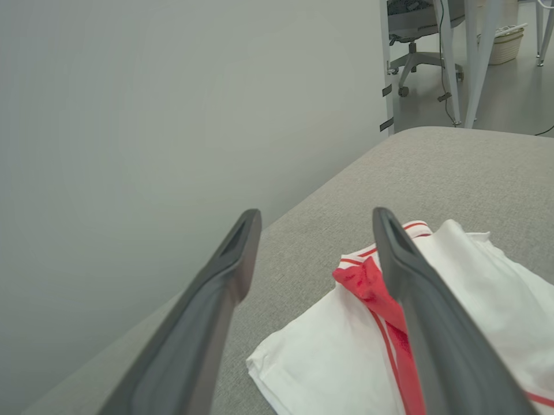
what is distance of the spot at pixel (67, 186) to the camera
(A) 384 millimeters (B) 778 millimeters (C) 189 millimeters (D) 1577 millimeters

A

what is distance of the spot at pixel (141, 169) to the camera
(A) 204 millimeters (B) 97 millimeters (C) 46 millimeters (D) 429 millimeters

D

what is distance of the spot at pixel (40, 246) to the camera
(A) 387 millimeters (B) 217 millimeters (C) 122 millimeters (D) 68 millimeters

A

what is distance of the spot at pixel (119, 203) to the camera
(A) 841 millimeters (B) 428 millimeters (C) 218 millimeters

B

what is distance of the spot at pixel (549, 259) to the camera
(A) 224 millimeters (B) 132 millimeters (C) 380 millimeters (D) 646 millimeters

A

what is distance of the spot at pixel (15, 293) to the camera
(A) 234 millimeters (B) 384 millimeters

B

